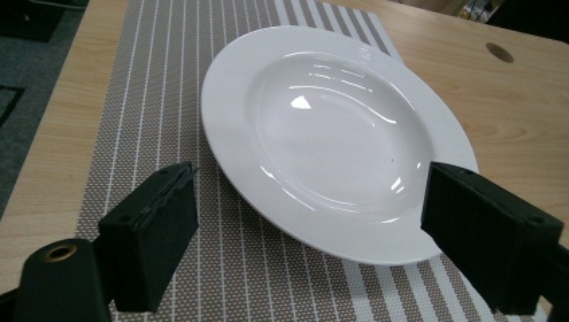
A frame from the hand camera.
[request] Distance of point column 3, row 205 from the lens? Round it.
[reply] I'd estimate 0.72 m.
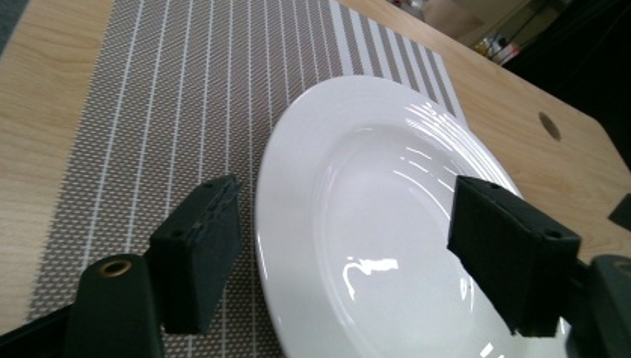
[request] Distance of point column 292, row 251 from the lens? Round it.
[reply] I'd estimate 0.12 m.
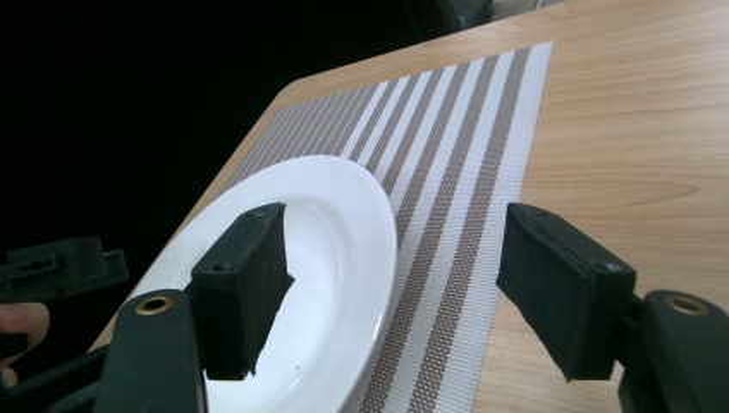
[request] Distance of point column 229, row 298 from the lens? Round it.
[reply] I'd estimate 0.07 m.
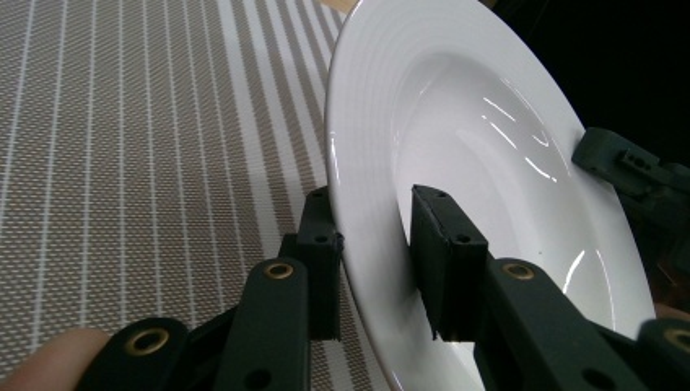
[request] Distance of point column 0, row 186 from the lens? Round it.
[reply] I'd estimate 0.13 m.
